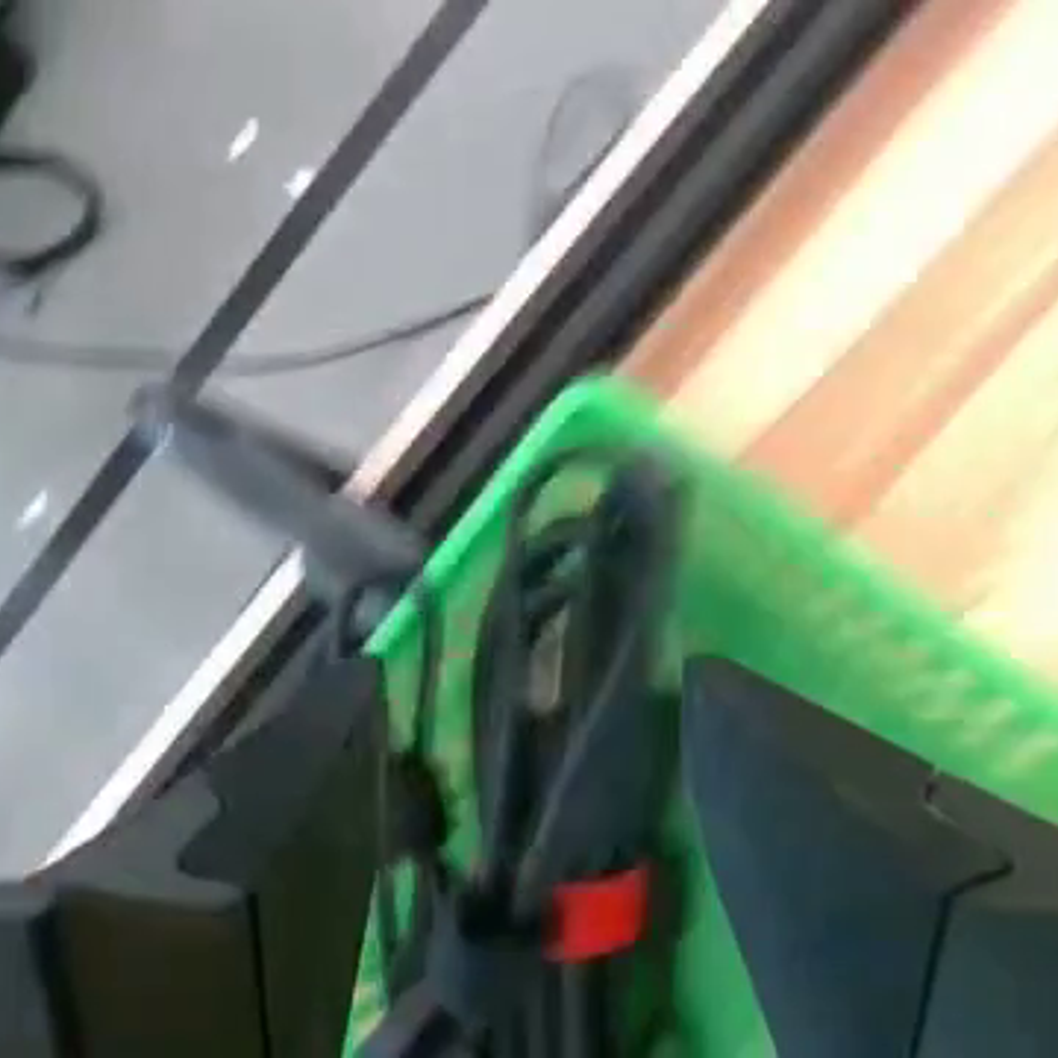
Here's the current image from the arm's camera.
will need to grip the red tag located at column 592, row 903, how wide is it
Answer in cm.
1.6
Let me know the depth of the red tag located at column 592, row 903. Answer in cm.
15.0
